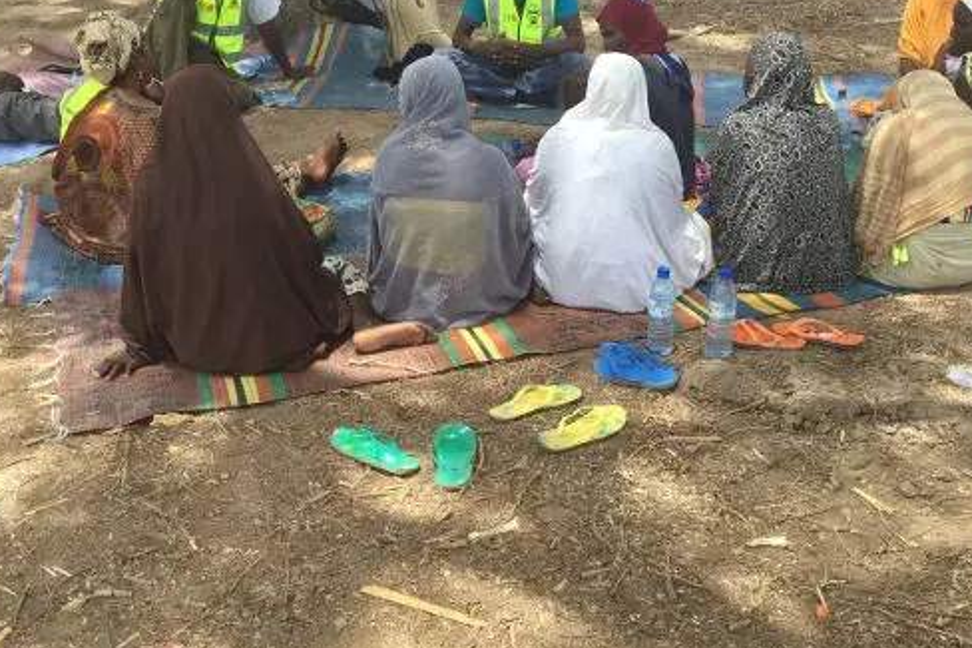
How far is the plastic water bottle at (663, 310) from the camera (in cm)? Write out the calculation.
Endpoints: (663, 264), (659, 355)
Real size ≈ 37.5 cm
Size in the image = √((663 - 659)² + (355 - 264)²) = 91 px
Focal length ≈ 1030 px
Distance from the camera = focal length × real size / size in the image = 1030 × 37.5 / 91 = 424.5 cm
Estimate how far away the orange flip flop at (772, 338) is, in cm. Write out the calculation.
Endpoints: (733, 336), (806, 341)
Real size ≈ 30.2 cm
Size in the image = √((806 - 733)² + (341 - 336)²) = 73 px
Distance from the camera = focal length × real size / size in the image = 1030 × 30.2 / 73 = 426.1 cm
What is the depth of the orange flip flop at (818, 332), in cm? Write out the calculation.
Endpoints: (779, 321), (861, 344)
Real size ≈ 35.6 cm
Size in the image = √((861 - 779)² + (344 - 321)²) = 85 px
Distance from the camera = focal length × real size / size in the image = 1030 × 35.6 / 85 = 431.4 cm
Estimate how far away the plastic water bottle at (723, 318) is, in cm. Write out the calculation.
Endpoints: (725, 266), (717, 358)
Real size ≈ 37.8 cm
Size in the image = √((725 - 717)² + (358 - 266)²) = 92 px
Distance from the camera = focal length × real size / size in the image = 1030 × 37.8 / 92 = 423.2 cm
